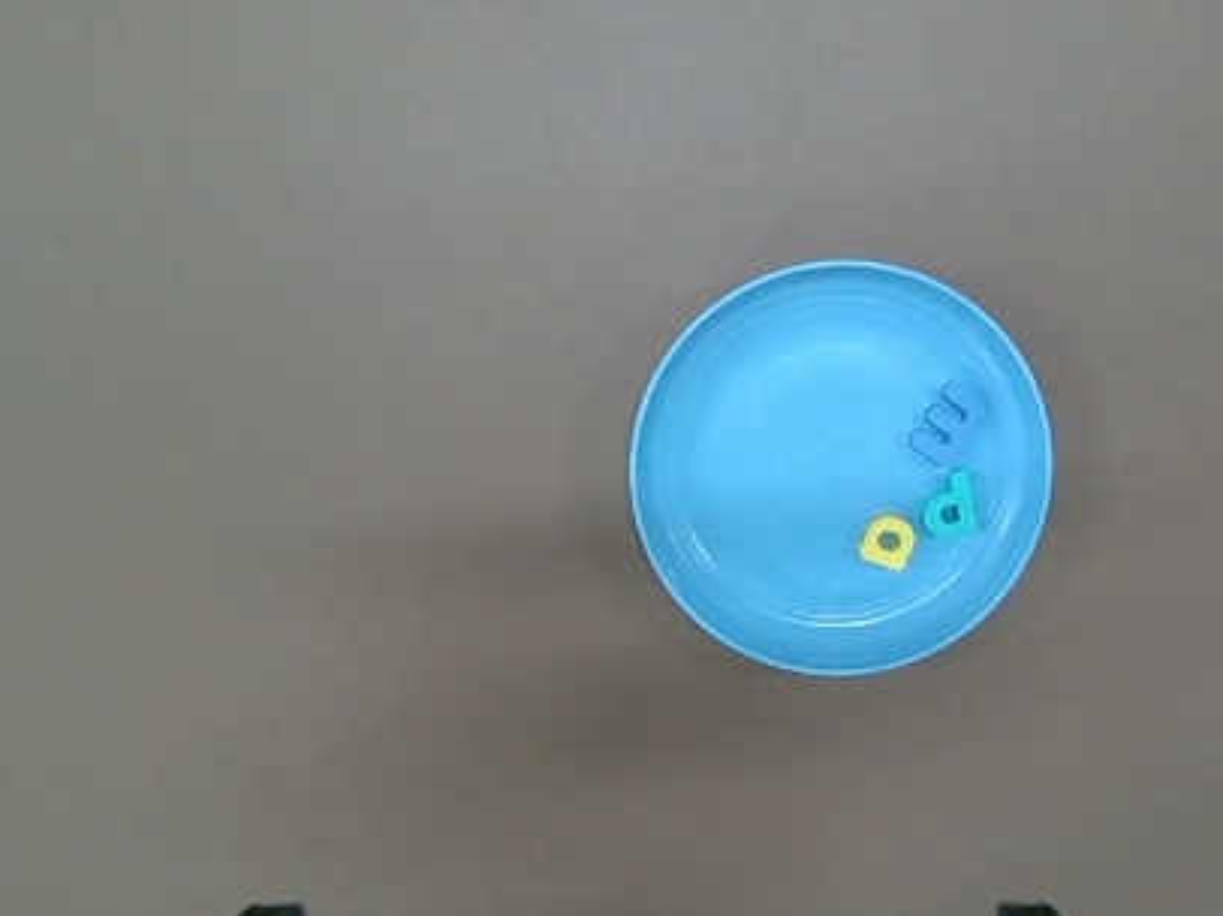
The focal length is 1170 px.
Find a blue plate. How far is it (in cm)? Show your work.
Pixel: (844, 453)
Opposite edges: (631, 468), (1049, 468)
Span in pixels = 1049 - 631 = 418 px
Actual span ≈ 19.6 cm
Depth = focal length · actual span / span in pixels = 1170 · 19.6 / 418 = 54.9 cm
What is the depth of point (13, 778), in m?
0.595
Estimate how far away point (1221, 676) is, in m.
0.593
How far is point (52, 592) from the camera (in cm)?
57.6
